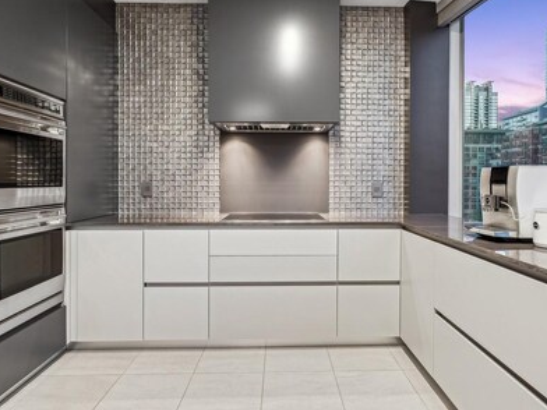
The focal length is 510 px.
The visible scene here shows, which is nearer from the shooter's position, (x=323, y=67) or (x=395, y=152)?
(x=323, y=67)

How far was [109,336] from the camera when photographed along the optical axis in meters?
3.20

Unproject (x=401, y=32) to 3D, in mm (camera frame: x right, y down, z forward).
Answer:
(960, -1294, 3755)

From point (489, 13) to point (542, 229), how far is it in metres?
1.95

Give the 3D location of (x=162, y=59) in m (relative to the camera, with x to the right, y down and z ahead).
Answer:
(-0.81, -1.08, 3.76)

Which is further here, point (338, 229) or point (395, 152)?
point (395, 152)

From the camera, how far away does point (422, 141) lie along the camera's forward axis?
367cm

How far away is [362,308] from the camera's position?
3.21 meters

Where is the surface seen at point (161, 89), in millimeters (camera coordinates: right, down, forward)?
(-825, -850, 3771)

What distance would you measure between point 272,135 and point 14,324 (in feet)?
6.92

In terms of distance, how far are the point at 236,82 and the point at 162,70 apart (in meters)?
0.83

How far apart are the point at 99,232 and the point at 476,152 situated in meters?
2.58

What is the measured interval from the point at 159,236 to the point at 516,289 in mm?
2141

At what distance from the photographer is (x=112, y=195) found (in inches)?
149

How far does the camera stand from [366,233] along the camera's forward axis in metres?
3.20

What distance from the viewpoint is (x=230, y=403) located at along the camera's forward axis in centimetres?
244

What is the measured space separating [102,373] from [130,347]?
404 mm

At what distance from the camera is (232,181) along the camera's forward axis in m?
3.84

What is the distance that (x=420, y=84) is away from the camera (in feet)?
12.0

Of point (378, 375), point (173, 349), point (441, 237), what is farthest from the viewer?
point (173, 349)

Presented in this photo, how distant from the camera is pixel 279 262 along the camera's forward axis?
3.19m

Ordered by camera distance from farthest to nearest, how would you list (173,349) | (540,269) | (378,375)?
1. (173,349)
2. (378,375)
3. (540,269)

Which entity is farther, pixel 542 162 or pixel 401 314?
pixel 401 314
